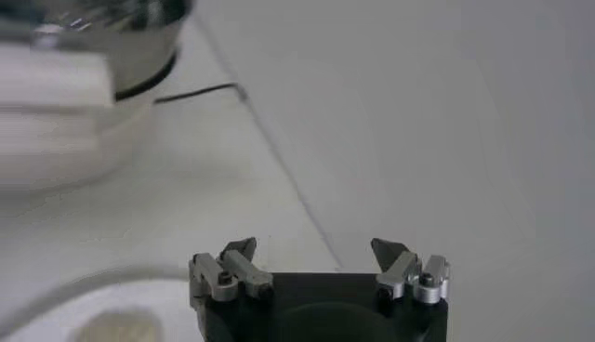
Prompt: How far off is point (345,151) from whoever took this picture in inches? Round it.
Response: 21 inches

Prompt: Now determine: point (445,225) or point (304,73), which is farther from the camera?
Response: point (304,73)

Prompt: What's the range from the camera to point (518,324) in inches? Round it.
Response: 13 inches

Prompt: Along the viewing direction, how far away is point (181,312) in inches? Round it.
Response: 13 inches

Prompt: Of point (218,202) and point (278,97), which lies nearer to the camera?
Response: point (218,202)

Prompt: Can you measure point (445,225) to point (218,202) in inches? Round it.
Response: 12 inches

